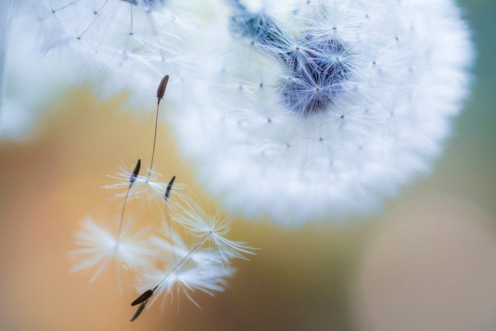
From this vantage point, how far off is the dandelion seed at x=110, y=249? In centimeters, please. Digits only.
5.7
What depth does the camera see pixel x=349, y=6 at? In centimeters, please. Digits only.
5.4
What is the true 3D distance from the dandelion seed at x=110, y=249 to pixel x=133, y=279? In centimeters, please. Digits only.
0.7
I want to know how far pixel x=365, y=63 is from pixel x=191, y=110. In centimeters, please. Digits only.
2.4
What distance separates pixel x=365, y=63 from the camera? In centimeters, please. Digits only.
5.4
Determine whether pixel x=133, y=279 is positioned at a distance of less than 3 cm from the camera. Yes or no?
No
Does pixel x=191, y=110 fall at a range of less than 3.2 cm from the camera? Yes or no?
No
